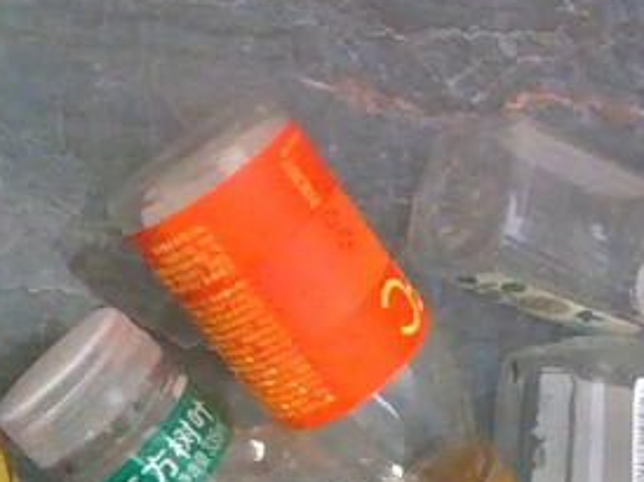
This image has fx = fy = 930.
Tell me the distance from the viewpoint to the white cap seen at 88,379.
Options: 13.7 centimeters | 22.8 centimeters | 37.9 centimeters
22.8 centimeters
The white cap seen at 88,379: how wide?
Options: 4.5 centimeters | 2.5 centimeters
2.5 centimeters
